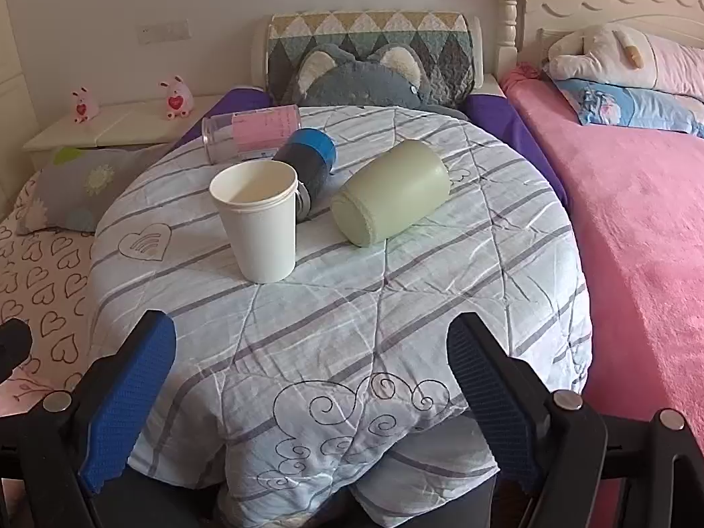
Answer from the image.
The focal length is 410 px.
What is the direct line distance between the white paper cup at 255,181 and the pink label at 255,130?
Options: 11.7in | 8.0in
8.0in
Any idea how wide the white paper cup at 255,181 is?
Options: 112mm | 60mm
60mm
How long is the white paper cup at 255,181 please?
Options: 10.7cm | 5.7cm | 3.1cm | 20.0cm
10.7cm
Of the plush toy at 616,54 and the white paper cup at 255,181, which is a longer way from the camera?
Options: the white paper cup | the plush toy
the plush toy
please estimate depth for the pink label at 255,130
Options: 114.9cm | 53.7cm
53.7cm
